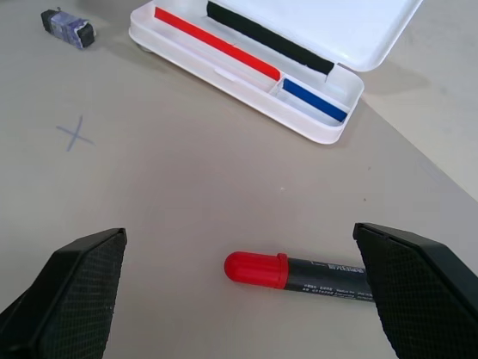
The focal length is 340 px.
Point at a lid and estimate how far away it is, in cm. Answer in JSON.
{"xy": [343, 42], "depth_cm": 28.3}
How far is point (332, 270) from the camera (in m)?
0.18
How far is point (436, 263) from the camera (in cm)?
6.9
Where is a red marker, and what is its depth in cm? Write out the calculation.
Position in the image: (276, 271)
Endpoints: (297, 290), (302, 260)
Size in the image = sqrt((302 - 297)^2 + (290 - 260)^2) = 30 px
True size ≈ 1.6 cm
Distance = focal length * true size / size in the image = 340 * 1.6 / 30 = 18.1 cm
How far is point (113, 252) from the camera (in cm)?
9.3
